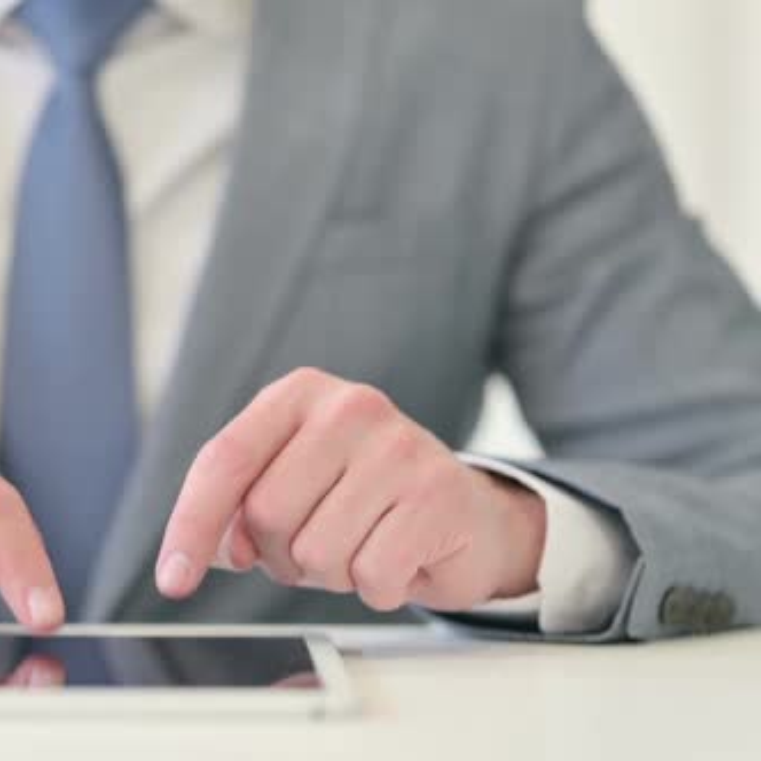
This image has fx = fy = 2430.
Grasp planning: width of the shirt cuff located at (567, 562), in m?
about 0.073 metres
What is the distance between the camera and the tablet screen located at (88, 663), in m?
about 0.877 metres
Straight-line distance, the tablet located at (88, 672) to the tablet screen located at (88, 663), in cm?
about 1.7 centimetres
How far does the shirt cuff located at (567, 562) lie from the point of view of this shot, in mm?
about 1038 millimetres
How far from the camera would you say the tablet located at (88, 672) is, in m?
about 0.860 metres
